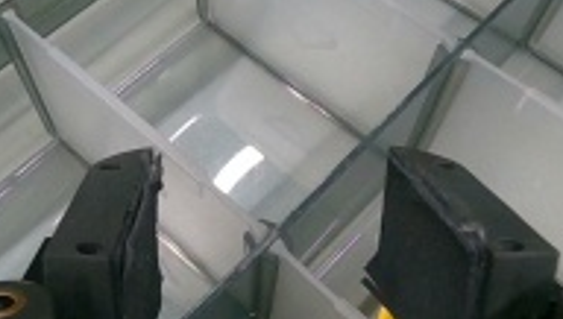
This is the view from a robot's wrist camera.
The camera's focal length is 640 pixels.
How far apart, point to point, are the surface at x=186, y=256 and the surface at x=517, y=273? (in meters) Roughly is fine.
Roughly 0.08 m

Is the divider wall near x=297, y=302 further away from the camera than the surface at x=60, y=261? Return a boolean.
True

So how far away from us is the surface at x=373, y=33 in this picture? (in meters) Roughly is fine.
Roughly 0.12 m

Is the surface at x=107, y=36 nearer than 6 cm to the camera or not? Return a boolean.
False

